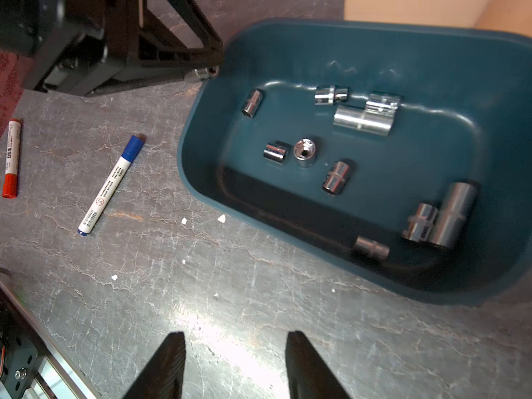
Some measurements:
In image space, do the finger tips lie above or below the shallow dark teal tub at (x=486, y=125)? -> below
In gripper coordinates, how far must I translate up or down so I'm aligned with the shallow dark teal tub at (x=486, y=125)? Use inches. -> up: 2.3in
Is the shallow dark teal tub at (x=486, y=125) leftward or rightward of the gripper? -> right
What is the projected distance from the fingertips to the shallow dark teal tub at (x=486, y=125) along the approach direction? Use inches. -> about 5.3in
